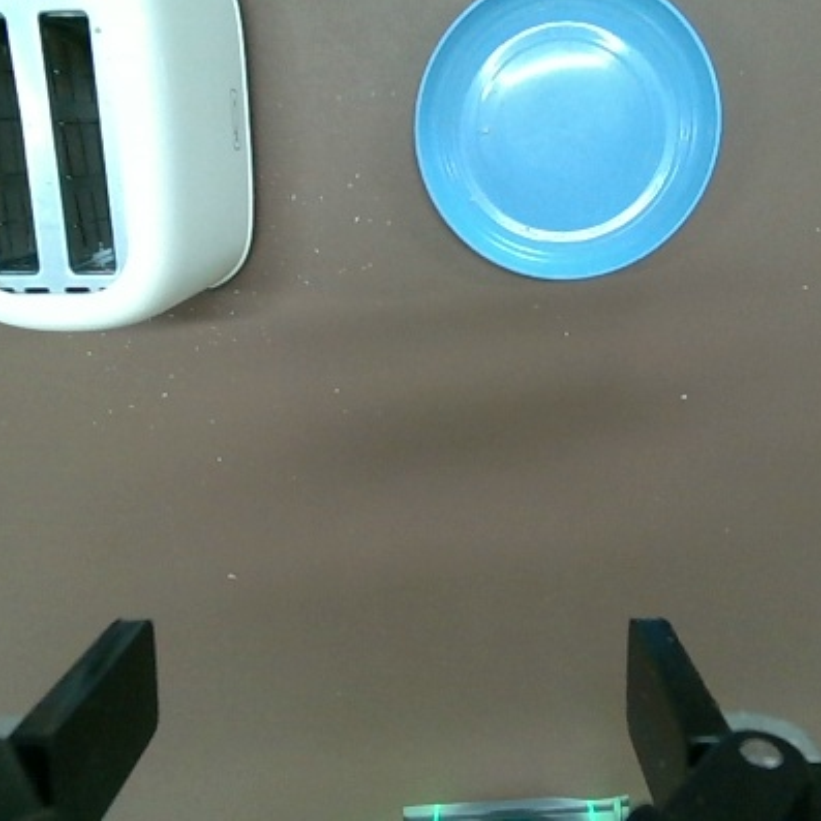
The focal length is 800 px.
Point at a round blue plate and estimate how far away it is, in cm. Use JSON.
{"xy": [569, 112], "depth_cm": 53.5}
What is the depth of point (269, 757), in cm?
68.1
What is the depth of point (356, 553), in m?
0.630
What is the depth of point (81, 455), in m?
0.617
